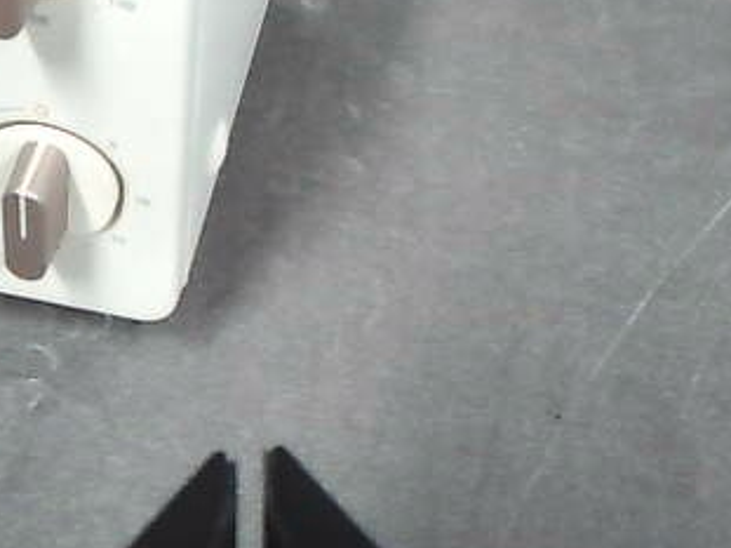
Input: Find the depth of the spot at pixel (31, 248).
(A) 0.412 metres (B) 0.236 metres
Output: B
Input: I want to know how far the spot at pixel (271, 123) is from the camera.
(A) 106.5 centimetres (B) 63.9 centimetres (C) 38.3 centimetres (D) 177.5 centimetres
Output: C
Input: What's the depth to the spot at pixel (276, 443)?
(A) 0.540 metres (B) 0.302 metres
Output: B
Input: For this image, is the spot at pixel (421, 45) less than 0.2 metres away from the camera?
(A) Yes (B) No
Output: B
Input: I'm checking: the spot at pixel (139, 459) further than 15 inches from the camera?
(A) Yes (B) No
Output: B
